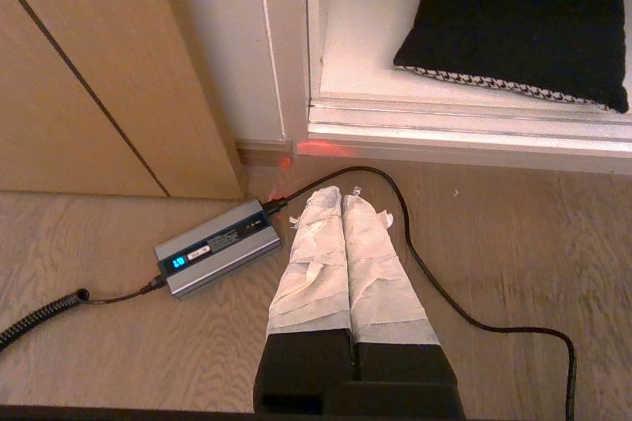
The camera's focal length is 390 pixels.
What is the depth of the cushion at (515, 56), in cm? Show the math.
Physical span ≈ 44.7 cm
Endpoints: (395, 56), (624, 56)
Apparent span = 624 - 395 = 229 px
Distance from the camera = focal length * physical span / apparent span = 390 * 44.7 / 229 = 76.1 cm
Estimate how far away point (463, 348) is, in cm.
69.6
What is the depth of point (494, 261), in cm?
76.1
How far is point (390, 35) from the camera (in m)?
0.92
